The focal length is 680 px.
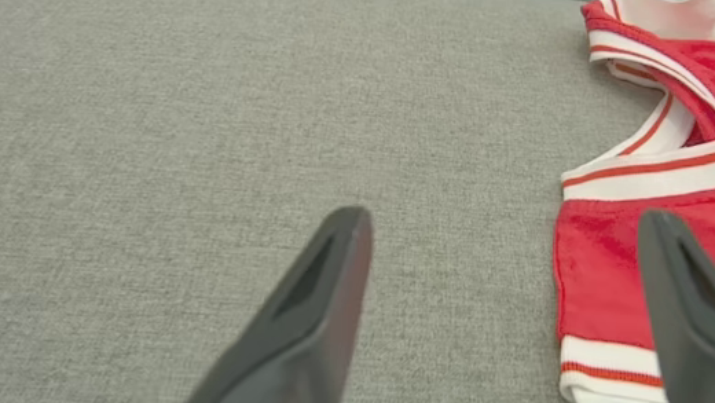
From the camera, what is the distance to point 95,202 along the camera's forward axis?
0.815 ft

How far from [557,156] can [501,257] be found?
6.9cm

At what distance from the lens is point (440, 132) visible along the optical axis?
28.4 centimetres

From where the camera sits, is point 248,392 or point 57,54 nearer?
point 248,392

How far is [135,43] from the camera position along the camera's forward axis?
33.6 centimetres

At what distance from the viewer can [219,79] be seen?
0.31m

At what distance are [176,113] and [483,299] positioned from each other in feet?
0.49

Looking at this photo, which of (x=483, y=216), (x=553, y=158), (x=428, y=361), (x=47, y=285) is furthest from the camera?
(x=553, y=158)

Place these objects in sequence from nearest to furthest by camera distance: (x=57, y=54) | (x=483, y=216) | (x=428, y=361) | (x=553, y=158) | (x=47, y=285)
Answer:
(x=428, y=361)
(x=47, y=285)
(x=483, y=216)
(x=553, y=158)
(x=57, y=54)

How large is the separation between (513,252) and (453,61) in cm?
13.7

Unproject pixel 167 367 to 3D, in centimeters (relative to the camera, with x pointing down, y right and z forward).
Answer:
(4.6, -5.2, 20.0)

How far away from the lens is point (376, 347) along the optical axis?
8.01 inches

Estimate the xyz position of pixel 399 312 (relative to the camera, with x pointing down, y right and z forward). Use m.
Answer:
(0.035, 0.013, 0.212)

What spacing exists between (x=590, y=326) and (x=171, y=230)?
0.14m

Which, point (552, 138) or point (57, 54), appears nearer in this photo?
point (552, 138)

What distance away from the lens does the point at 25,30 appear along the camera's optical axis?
1.134 ft

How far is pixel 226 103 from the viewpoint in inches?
11.61

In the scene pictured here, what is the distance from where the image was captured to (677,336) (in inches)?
3.09

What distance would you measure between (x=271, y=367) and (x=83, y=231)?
0.575ft

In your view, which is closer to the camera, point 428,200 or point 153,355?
point 153,355

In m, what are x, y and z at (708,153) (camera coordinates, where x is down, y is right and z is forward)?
(-0.018, 0.131, 0.234)

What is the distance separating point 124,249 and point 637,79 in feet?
0.81

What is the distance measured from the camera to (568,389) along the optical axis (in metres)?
0.19
